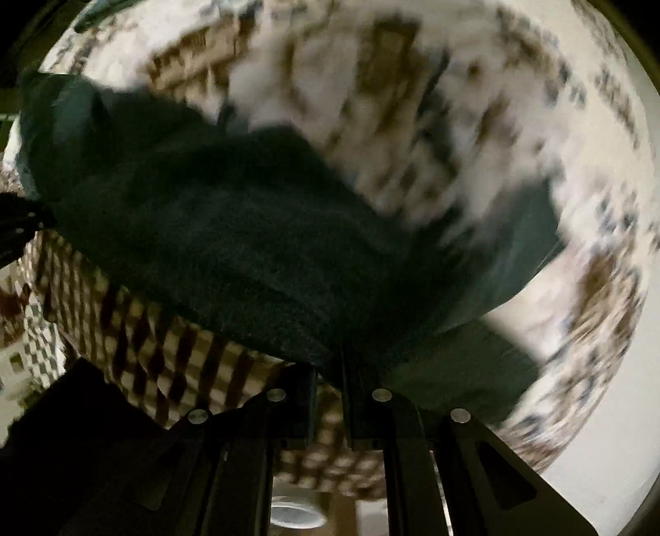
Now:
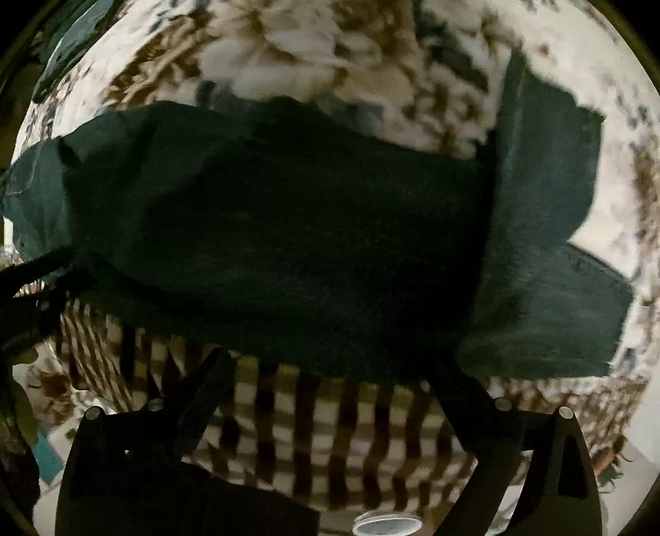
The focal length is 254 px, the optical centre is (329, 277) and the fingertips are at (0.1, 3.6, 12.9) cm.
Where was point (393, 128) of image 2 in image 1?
[362, 190]
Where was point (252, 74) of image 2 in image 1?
[268, 113]
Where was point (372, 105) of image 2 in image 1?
[350, 170]
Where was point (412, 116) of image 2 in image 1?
[380, 184]
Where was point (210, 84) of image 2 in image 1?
[232, 108]
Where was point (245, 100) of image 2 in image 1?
[253, 136]
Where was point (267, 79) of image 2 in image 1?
[277, 124]
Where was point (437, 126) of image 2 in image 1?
[397, 198]
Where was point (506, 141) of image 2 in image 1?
[452, 228]
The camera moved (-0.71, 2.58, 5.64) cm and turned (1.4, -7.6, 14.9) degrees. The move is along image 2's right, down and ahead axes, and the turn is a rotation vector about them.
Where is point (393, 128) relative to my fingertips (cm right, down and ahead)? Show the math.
Match in image 1: (362, 190)
Lens distortion: too large to triangulate
Depth by eye ~ 14.2 cm
Right of the camera ~ 4.3 cm
Down from the camera ~ -9.8 cm
Offset = (right, down, depth) - fingertips = (4.3, -9.8, 14.2) - (0.1, 3.6, 12.9) = (4.2, -13.4, 1.3) cm
Between the fingers? no
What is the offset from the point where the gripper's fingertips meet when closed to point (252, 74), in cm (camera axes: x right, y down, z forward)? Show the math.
Match in image 1: (268, 113)
Lens distortion: too large to triangulate
Depth by eye ~ 13.7 cm
Right of the camera ~ -5.7 cm
Down from the camera ~ -15.1 cm
Offset = (right, down, depth) - fingertips = (-5.7, -15.1, 13.7) - (0.1, 3.6, 12.9) = (-5.8, -18.7, 0.8) cm
Between the fingers? no
